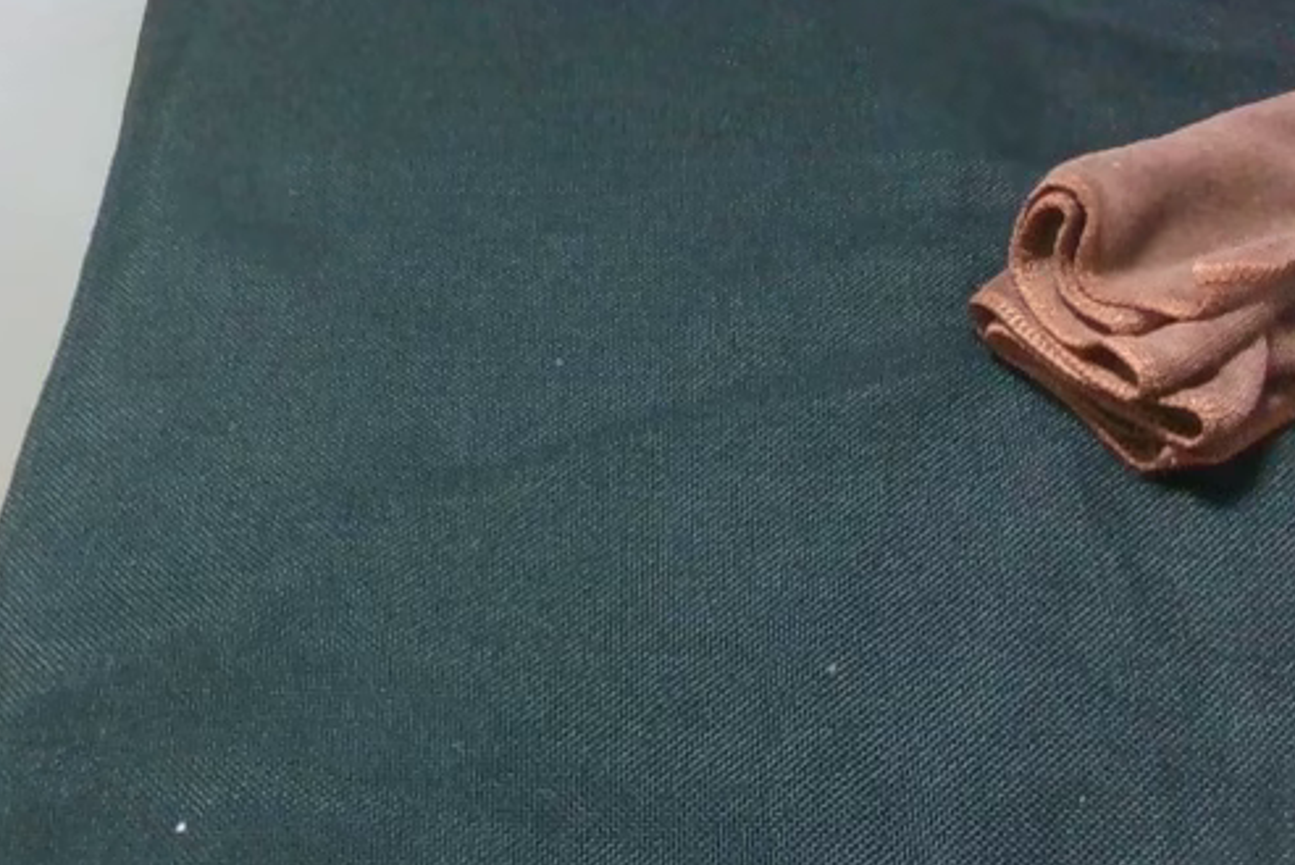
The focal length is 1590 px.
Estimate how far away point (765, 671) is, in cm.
40.4
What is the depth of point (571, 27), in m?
0.547
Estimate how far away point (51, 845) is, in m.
0.392
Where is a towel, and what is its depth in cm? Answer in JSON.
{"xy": [1188, 301], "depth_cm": 41.2}
